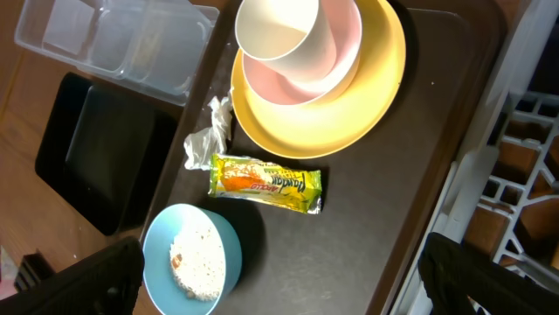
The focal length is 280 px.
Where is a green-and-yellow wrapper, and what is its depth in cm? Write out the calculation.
Pixel: (247, 178)
Edge pixels: (263, 202), (270, 163)
Size in the image = √((270 − 263)² + (202 − 163)²) = 40 px
Real size ≈ 4.1 cm
Depth = focal length × real size ÷ size in the image = 280 × 4.1 ÷ 40 = 28.7 cm
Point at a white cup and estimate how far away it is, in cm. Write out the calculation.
Pixel: (282, 26)
Edge pixels: (237, 41), (333, 41)
Size in the image = 333 − 237 = 96 px
Real size ≈ 7.9 cm
Depth = focal length × real size ÷ size in the image = 280 × 7.9 ÷ 96 = 23.0 cm
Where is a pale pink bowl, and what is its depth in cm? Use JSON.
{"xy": [280, 91], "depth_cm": 29.1}
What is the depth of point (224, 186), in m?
0.324
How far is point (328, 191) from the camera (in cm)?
27.7
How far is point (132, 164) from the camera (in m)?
0.424
